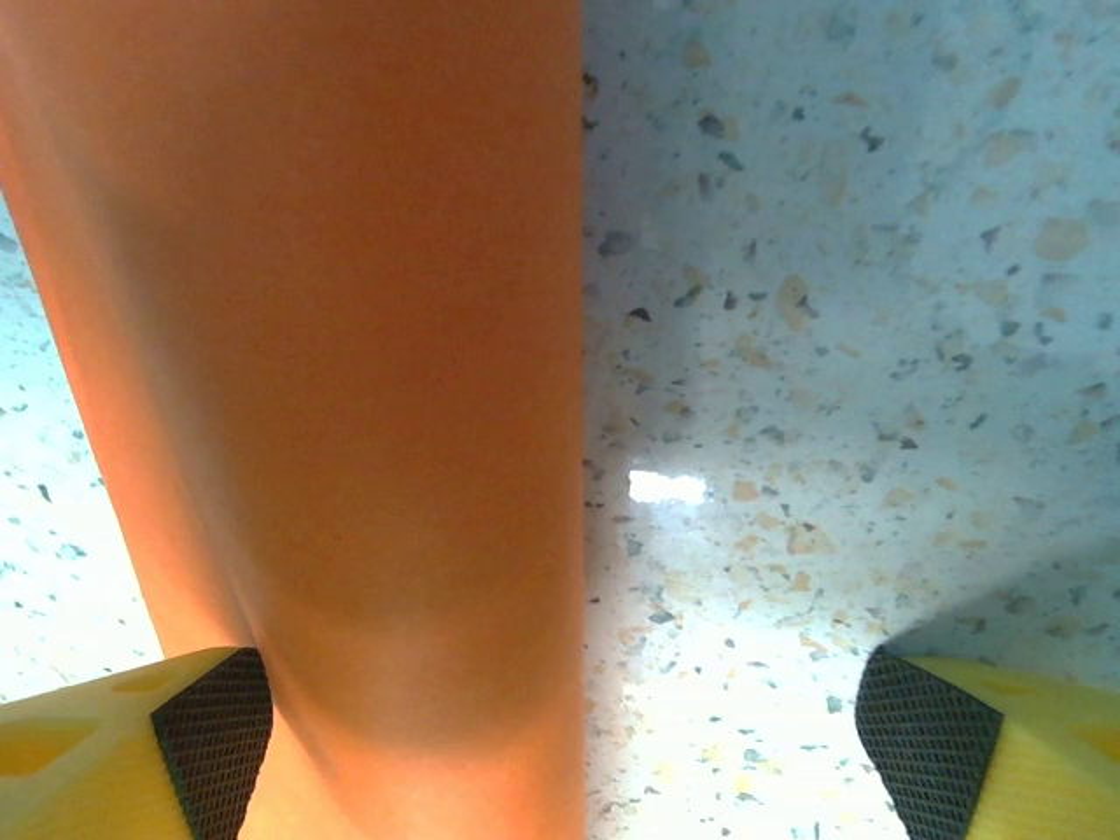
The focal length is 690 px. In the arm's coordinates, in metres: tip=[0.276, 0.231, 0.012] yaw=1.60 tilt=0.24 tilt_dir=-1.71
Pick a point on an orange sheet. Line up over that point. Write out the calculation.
Orange sheet: at (298, 214)
Where the gripper would land: (574, 675)
Error right in the picture ≈ -0.022 m
Error up in the picture ≈ 0.063 m
Picture right, in the arm's axes = (cos(yaw), sin(yaw)) = (cos(1.60), sin(1.60)) = (-0.029, 1.000)
Picture up, in the arm's axes = (-sin(yaw), cos(yaw)) = (-1.000, -0.029)
Move = error right × picture right + error up × picture up = -0.022 × (-0.029, 1.000) + 0.063 × (-1.000, -0.029) = (-0.062, -0.024) m
Goal = tip + move = (0.276, 0.231) + (-0.062, -0.024) = (0.214, 0.207) m
Length of the move = √((-0.062)² + (-0.024)²) = 0.066 m
Already lined up (within 0.02 m)? 0.066 ≥ 0.02, so no
